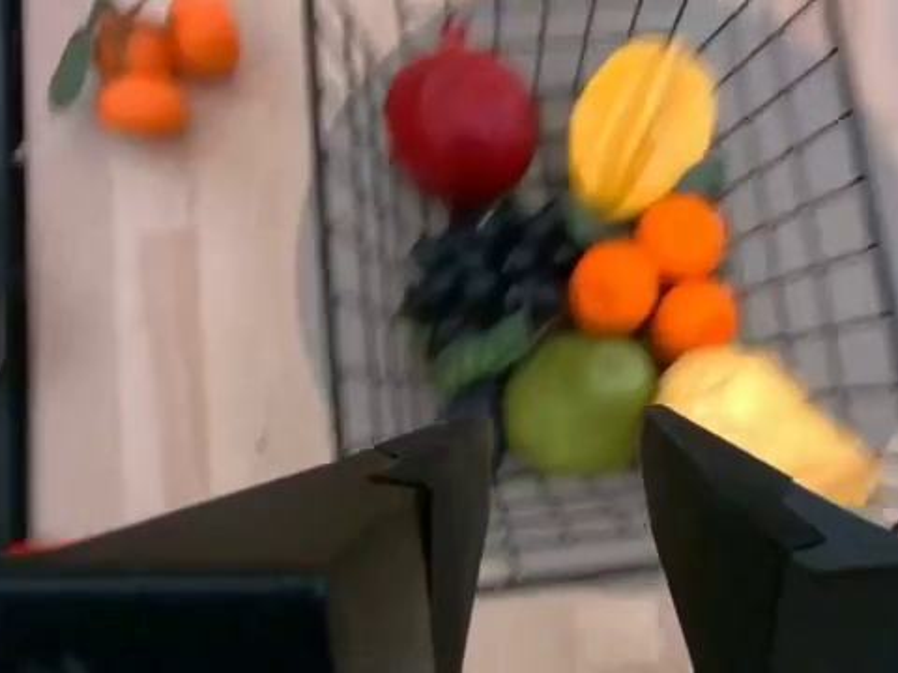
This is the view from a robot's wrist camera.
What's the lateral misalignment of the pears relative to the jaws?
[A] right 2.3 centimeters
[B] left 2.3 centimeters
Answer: [A]
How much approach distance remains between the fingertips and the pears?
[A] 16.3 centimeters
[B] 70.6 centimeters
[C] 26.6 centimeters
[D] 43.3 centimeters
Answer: [A]
